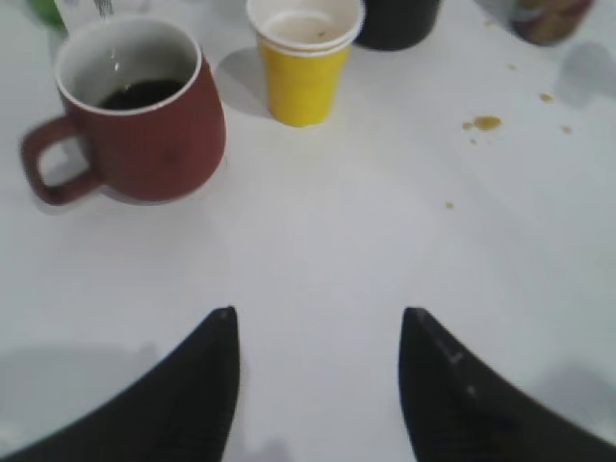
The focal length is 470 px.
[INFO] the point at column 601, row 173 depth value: 33.5 cm
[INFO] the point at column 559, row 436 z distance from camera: 6.7 cm
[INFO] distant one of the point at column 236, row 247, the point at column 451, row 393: the point at column 236, row 247
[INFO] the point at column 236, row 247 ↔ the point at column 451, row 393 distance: 22.9 cm
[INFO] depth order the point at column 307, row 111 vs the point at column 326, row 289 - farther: the point at column 307, row 111
